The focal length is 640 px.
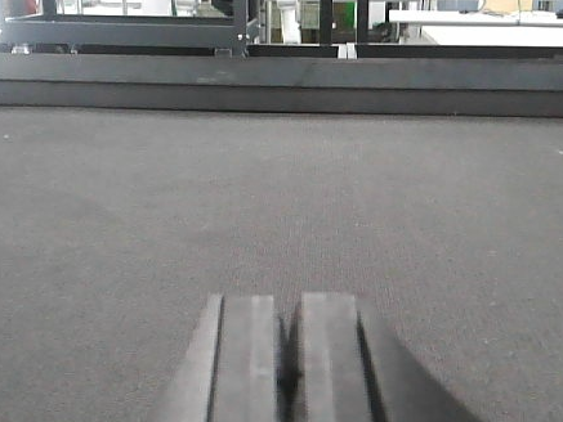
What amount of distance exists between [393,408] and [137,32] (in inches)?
66.05

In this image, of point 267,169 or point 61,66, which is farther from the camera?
point 61,66

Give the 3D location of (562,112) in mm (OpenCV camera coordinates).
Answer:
(417, -147, 941)

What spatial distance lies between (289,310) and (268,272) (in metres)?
0.053

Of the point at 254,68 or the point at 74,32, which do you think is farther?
the point at 74,32

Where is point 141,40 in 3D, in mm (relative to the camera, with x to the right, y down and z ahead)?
(-369, -450, 1644)

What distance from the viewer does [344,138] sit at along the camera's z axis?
0.835 metres

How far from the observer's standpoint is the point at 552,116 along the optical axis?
3.097 feet

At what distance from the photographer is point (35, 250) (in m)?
0.524

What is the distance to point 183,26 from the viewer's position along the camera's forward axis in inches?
64.52

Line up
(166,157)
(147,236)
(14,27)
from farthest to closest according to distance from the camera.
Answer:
(14,27) → (166,157) → (147,236)

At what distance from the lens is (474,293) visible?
464 mm

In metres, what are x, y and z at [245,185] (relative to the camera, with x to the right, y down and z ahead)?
(-0.038, -0.027, 0.669)

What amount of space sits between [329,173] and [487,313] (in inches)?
11.94

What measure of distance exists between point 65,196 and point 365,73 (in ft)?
1.610

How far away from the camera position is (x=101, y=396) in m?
0.358

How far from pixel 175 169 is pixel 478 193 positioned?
0.330 metres

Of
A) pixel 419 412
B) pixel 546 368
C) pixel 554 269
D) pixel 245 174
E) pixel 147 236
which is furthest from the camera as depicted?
pixel 245 174

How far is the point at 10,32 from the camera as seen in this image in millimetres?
1632

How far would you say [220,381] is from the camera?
8.9cm

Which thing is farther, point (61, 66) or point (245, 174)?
point (61, 66)

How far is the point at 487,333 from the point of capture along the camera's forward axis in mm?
417

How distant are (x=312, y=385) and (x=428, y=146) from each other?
0.741 m
